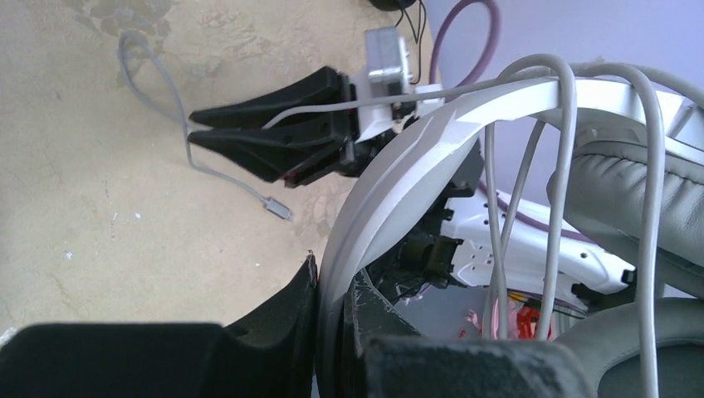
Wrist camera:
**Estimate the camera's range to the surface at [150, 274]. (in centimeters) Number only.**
40.9

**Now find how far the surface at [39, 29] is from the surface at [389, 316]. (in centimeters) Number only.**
43.2

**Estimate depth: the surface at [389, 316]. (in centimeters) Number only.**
8.8

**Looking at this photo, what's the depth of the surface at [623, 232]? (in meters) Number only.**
0.123

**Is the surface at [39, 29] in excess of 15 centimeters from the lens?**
yes

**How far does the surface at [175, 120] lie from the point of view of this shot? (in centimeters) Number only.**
41.5

